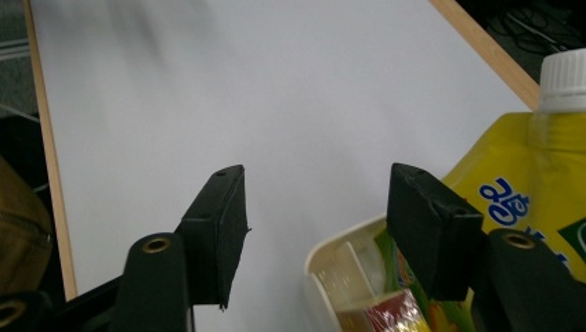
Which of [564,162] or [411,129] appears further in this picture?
[411,129]

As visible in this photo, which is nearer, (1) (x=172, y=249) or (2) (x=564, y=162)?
(1) (x=172, y=249)

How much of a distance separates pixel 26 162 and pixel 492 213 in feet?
1.503

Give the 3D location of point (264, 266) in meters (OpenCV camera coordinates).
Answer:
(-0.023, 0.084, 0.250)

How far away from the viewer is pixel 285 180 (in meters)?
0.287

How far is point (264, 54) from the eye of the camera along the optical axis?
35.8 cm

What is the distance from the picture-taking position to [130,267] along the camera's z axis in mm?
59

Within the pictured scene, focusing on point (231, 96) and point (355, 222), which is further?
point (231, 96)

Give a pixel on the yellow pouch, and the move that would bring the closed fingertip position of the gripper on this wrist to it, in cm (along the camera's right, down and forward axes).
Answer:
(512, 173), offset (9.2, -0.3, 2.5)

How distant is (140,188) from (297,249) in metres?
0.150

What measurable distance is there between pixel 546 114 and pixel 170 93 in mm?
310

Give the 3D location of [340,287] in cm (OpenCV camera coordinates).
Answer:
(3.6, 9.1, 22.6)

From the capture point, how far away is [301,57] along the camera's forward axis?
1.191ft

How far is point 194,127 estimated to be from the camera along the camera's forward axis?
30.2 centimetres

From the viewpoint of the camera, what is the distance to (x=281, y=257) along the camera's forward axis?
254mm

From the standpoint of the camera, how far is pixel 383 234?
0.254m

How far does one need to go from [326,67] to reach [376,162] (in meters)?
0.134

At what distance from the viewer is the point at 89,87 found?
30.9 cm
